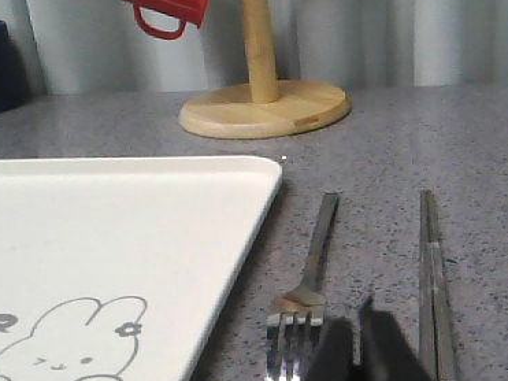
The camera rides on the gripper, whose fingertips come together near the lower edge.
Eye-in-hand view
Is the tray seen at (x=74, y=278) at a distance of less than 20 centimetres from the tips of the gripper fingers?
No.
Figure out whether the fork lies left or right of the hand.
left
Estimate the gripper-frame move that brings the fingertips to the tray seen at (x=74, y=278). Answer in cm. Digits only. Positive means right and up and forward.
-14.4, -9.6, 20.7
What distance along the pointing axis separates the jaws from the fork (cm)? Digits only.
13.3
